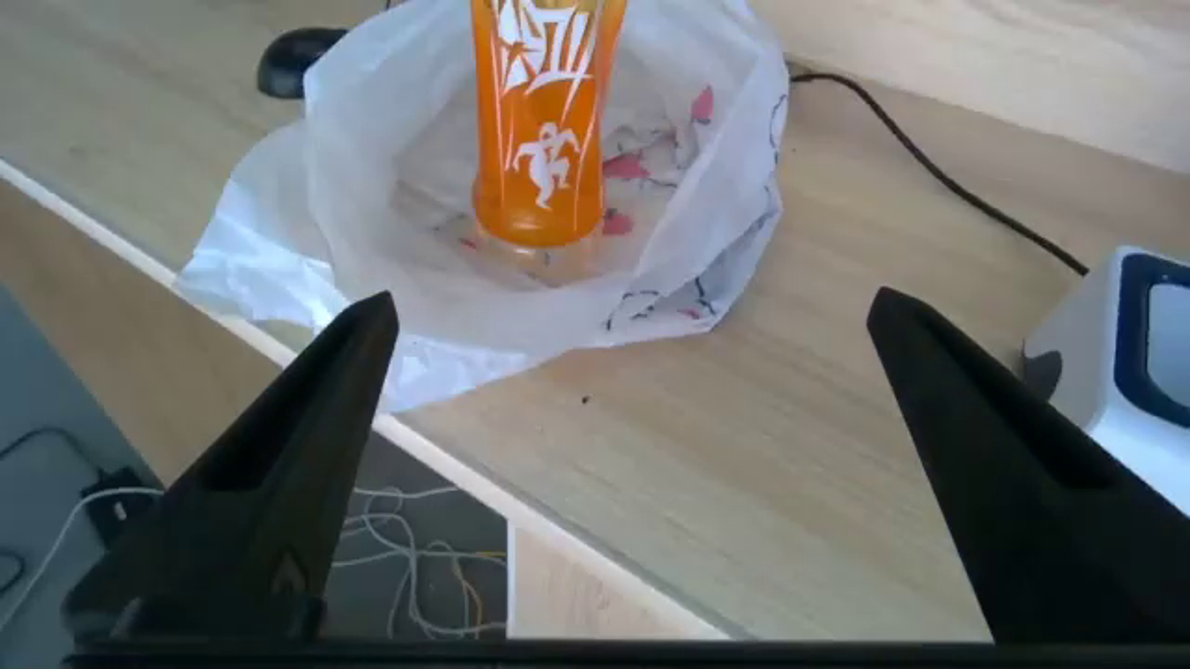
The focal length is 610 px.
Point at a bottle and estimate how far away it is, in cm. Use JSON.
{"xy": [540, 112], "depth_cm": 25.6}
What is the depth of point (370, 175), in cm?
32.4
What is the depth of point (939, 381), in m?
0.104
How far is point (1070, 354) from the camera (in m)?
0.265
